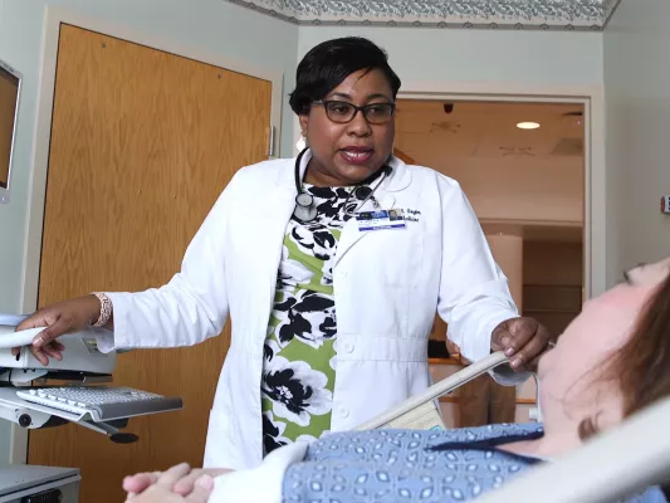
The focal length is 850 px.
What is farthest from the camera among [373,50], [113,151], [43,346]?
[113,151]

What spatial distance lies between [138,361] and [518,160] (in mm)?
4920

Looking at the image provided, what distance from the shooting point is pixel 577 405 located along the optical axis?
3.02 feet

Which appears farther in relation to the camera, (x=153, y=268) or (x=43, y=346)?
(x=153, y=268)

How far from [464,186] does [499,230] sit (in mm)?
615

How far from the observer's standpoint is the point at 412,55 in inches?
142

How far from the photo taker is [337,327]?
1.71 metres

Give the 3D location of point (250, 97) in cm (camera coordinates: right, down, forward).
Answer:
(-34, -62, 343)

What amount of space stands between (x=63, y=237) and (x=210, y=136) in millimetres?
717

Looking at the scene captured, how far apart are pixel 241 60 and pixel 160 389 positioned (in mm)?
1329

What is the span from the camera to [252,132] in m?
3.41

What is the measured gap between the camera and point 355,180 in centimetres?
182

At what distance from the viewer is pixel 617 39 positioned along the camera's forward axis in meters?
3.30

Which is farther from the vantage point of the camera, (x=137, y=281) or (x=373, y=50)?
(x=137, y=281)

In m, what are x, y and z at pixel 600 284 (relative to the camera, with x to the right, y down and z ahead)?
(1.05, 0.13, 3.37)

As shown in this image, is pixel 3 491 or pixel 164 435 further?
pixel 164 435

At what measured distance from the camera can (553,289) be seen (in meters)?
9.79

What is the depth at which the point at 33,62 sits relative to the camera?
9.41 feet

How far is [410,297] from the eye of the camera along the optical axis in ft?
5.78

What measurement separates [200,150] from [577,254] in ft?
23.2

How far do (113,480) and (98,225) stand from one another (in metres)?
0.88

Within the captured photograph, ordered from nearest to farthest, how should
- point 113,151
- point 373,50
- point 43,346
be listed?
point 43,346, point 373,50, point 113,151

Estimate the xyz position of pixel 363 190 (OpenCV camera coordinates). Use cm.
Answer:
(6, -13, 183)
